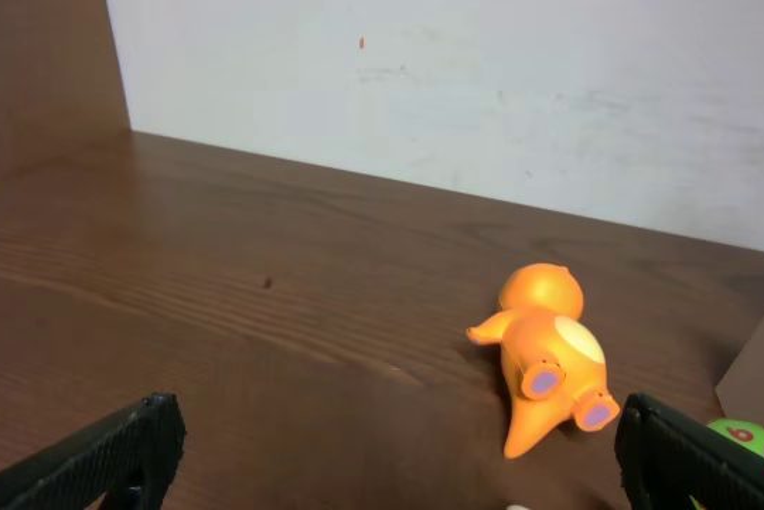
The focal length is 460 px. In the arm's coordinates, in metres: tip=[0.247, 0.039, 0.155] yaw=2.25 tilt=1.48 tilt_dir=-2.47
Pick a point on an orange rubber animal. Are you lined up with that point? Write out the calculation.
Orange rubber animal: pixel (553, 361)
Spot straight below the gripper: below the picture
Error right in the picture ≈ 0.107 m
Error up in the picture ≈ 0.134 m
Picture right, in the arm's axes = (cos(yaw), sin(yaw)) = (cos(2.25), sin(2.25)) = (-0.628, 0.778)
Picture up, in the arm's axes = (-sin(yaw), cos(yaw)) = (-0.778, -0.628)
Move = error right * picture right + error up * picture up = 0.107 * (-0.628, 0.778) + 0.134 * (-0.778, -0.628) = (-0.171, -0.001) m
Target = tip + move = (0.247, 0.039) + (-0.171, -0.001) = (0.076, 0.038) m
Distance to move = sqrt((-0.171)^2 + (-0.001)^2) = 0.171 m
Lined up (within 0.02 m)? 0.171 >= 0.02, so no
